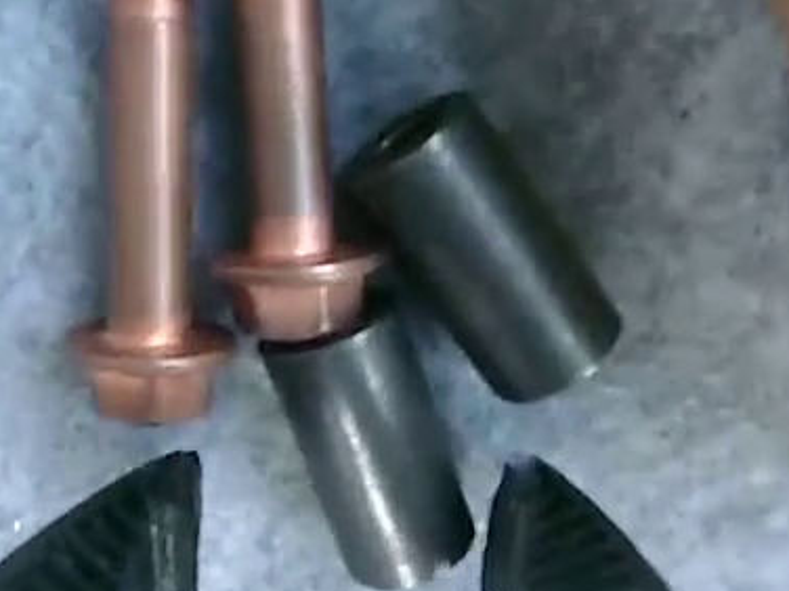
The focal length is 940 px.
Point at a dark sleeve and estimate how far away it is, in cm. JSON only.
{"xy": [368, 447], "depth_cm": 10.9}
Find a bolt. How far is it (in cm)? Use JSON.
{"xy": [282, 55], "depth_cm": 10.3}
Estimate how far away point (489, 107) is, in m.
0.116
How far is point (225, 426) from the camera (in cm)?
12.6
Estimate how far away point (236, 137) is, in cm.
11.4
